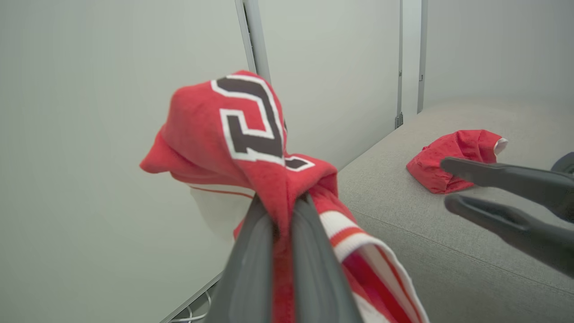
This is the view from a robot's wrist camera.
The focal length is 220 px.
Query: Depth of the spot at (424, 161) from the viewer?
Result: 44.3 cm.
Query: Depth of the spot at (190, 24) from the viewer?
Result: 50.9 cm.
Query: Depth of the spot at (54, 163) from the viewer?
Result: 38.5 cm.
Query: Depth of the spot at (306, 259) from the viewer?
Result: 5.9 cm.
